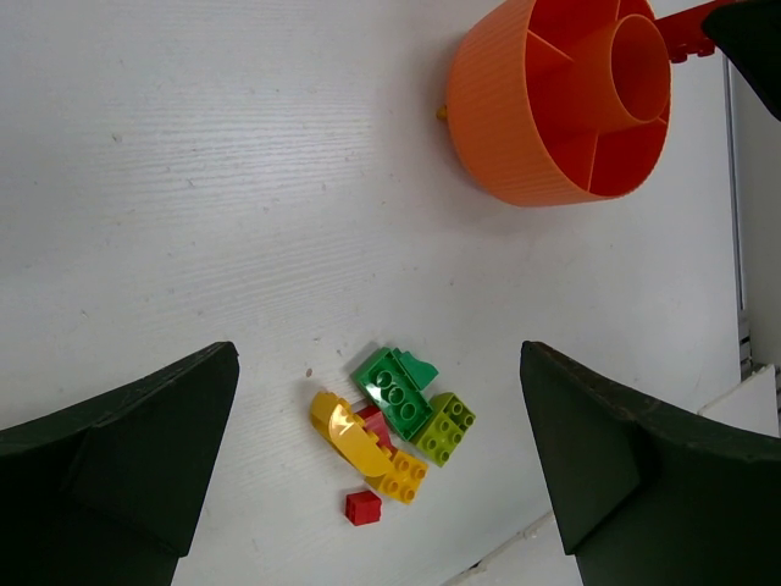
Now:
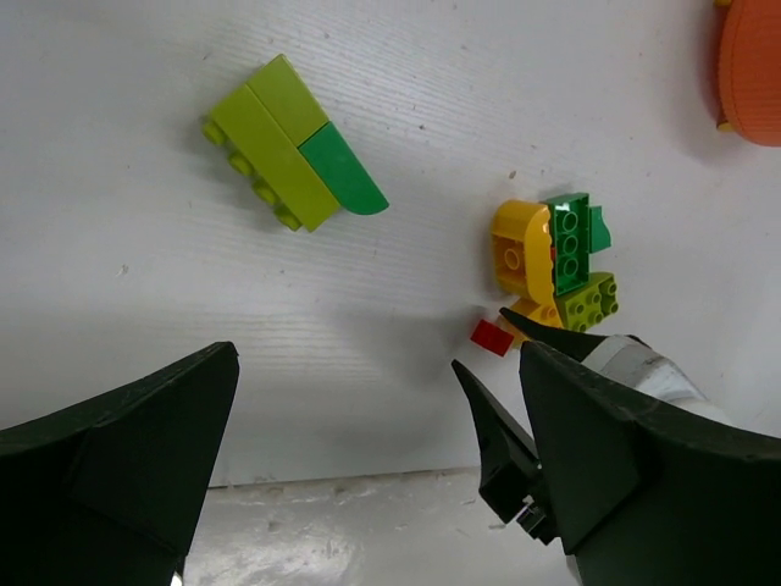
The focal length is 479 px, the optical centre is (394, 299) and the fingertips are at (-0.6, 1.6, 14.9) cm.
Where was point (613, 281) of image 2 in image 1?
[456, 399]
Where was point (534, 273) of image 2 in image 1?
[359, 459]
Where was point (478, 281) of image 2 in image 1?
[327, 469]
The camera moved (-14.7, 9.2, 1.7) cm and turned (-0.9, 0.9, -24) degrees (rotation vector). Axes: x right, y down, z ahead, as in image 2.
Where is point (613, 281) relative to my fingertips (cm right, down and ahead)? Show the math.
Match in image 1: (456, 399)
Lens distortion: small
Without the rotation = (456, 399) rotated by (0.9, -0.9, 24) degrees = (404, 406)
Disparity in x = 404 - 613 = -209 px
Pixels from centre = 404 - 394 = 10 px
Depth = (focal length · move right - pixels from centre · move ahead) / disparity = (479 · (-14.7) - 10 · 1.7) / (-209) = (-7041.3 - 17) / (-209) = -7058.3 / (-209) = 33.8 cm
Right of the camera = (x - centre x) · depth / focal length = (613 - 394) · 33.8 / 479 = 15.5 cm
Down from the camera = (y - centre y) · depth / focal length = (281 - 299) · 33.8 / 479 = -1.3 cm
Offset = (right, down, depth) - fingertips = (15.5, -1.3, 33.8) - (-0.6, 1.6, 14.9) = (16.1, -2.9, 18.9) cm
Would the fingertips close on that exact spot? no
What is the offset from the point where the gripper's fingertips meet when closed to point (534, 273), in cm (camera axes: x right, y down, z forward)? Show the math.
Match in image 1: (359, 459)
Lens distortion: small
Without the rotation = (359, 459) rotated by (0.9, -0.9, 24) degrees = (291, 422)
Disparity in x = 291 - 534 = -243 px
Pixels from centre = 291 - 394 = -103 px
Depth = (focal length · move right - pixels from centre · move ahead) / disparity = (479 · (-14.7) - (-103) · 1.7) / (-243) = (-7041.3 - (-175.1)) / (-243) = -6866.2 / (-243) = 28.3 cm
Right of the camera = (x - centre x) · depth / focal length = (534 - 394) · 28.3 / 479 = 8.3 cm
Down from the camera = (y - centre y) · depth / focal length = (273 - 299) · 28.3 / 479 = -1.5 cm
Offset = (right, down, depth) - fingertips = (8.3, -1.5, 28.3) - (-0.6, 1.6, 14.9) = (8.9, -3.1, 13.4) cm
Would the fingertips close on that exact spot? no
